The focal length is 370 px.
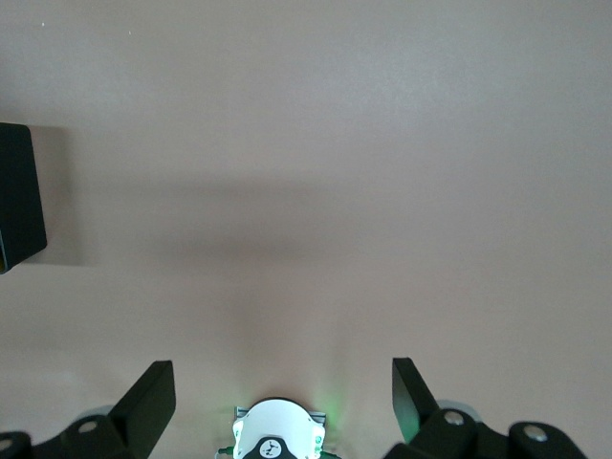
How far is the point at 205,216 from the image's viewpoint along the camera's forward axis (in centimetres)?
64.9

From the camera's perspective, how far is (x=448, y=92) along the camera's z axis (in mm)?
568

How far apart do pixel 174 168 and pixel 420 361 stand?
57.2cm

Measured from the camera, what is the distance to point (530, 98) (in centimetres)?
56.2

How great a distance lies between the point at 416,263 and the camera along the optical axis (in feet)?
2.13

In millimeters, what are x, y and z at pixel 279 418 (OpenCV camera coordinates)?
(-56, 362, 712)

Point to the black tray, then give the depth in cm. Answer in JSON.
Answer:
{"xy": [19, 196], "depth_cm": 59.6}

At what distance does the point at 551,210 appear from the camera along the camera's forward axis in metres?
0.61

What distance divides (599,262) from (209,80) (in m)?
0.72

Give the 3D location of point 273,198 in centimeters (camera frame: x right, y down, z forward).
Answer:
(-6.0, -5.5, 63.2)

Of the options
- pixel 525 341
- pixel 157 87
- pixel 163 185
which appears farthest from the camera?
pixel 525 341

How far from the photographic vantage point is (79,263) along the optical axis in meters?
0.69

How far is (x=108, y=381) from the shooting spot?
0.76 meters

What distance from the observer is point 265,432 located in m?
0.69

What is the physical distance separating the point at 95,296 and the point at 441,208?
661 mm

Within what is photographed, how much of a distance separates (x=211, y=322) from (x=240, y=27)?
20.28 inches

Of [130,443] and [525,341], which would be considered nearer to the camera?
[130,443]

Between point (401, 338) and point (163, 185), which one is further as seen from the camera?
point (401, 338)
